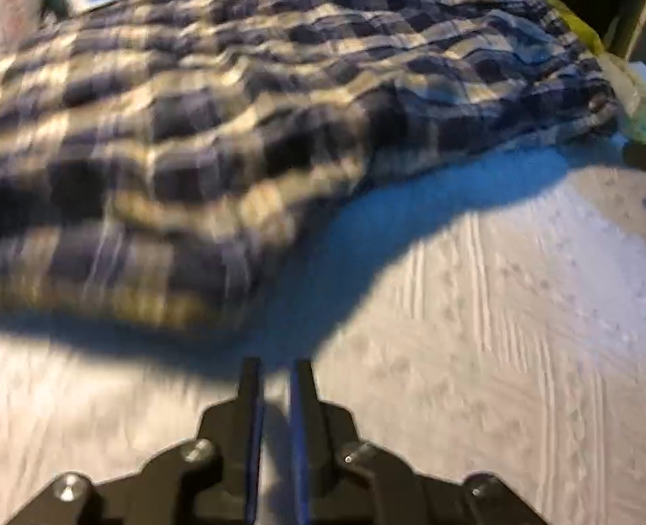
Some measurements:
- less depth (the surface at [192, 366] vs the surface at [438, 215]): The surface at [192, 366]
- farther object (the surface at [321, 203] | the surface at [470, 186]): The surface at [470, 186]
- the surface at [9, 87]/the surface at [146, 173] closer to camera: The surface at [146, 173]
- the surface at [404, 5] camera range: 25.9 centimetres
